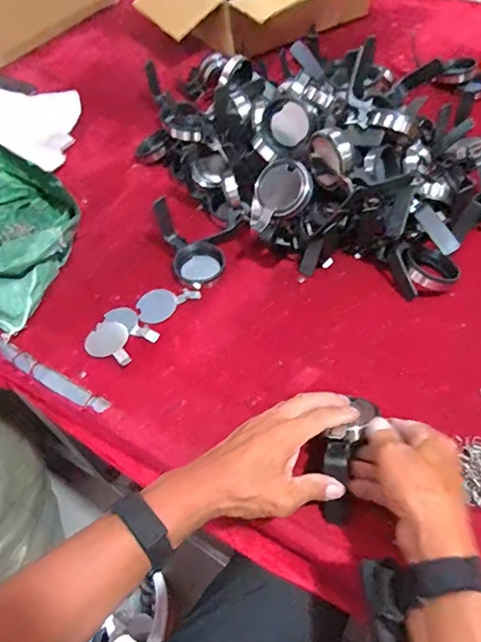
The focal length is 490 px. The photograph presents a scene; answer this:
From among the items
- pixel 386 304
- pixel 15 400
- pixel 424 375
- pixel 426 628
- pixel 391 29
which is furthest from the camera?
pixel 391 29

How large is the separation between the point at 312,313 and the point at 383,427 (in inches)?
9.03

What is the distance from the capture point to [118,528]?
405mm

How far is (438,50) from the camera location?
1133mm

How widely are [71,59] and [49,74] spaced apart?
0.066m

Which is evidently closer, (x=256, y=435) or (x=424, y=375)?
(x=256, y=435)

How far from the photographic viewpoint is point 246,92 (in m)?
0.873

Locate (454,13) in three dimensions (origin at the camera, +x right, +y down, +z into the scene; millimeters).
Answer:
(523, -748, 1232)

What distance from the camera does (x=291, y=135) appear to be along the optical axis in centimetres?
71.5

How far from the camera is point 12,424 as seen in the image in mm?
1059

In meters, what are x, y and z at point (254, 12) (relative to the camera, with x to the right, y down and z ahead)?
(0.029, -0.622, 1.026)

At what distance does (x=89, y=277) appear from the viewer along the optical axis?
747 mm

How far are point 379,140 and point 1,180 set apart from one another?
589 mm

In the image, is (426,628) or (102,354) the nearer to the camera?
(426,628)

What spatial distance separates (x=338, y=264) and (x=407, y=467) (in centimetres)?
36.5

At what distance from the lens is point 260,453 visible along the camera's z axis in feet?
1.420

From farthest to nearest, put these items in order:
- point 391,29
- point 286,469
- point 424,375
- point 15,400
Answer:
point 391,29, point 15,400, point 424,375, point 286,469

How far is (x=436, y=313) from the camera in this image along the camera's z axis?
63.0 centimetres

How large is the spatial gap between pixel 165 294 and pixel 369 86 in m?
0.411

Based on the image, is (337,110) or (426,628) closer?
(426,628)

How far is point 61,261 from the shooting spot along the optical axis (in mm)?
745

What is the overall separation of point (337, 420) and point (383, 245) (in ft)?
0.972

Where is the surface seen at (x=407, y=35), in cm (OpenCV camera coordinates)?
(38.5, -65.3, 115.7)
